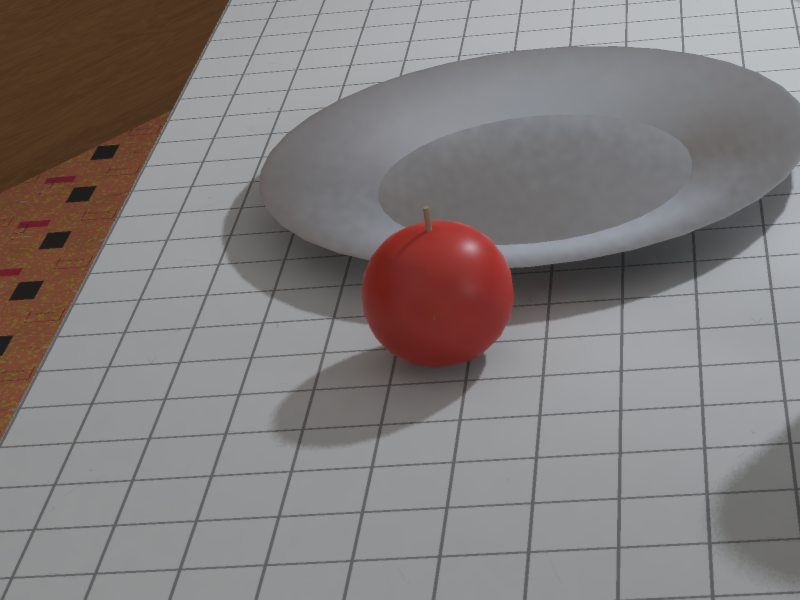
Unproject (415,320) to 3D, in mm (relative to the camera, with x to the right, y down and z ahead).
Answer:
(6, 8, 819)

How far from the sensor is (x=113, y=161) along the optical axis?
10.652 ft

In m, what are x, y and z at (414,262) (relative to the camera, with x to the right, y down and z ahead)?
(0.006, -0.015, 0.821)

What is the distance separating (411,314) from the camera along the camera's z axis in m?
0.819

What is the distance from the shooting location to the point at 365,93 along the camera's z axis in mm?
1085

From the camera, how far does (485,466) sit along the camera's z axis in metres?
0.777

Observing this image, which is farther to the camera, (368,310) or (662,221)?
(662,221)

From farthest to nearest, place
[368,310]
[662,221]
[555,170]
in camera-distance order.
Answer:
1. [555,170]
2. [662,221]
3. [368,310]

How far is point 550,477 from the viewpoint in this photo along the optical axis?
76.5 centimetres

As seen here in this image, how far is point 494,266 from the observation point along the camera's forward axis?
2.719ft

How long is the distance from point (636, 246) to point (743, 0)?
358mm

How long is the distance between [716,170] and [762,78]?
0.283 feet

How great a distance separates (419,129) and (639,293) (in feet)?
0.708

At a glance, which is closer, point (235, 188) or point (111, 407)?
point (111, 407)

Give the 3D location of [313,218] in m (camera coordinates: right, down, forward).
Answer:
(-0.040, -0.038, 0.961)

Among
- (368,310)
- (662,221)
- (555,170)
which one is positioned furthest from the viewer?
(555,170)

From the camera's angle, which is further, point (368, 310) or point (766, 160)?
point (766, 160)

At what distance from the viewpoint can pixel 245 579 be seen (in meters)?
0.731

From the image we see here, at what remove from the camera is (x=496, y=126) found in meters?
1.061

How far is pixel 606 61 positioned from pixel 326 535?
42.0 centimetres

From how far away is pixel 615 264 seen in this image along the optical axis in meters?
0.913

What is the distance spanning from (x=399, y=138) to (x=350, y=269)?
13.2cm

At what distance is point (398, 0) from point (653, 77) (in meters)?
0.252
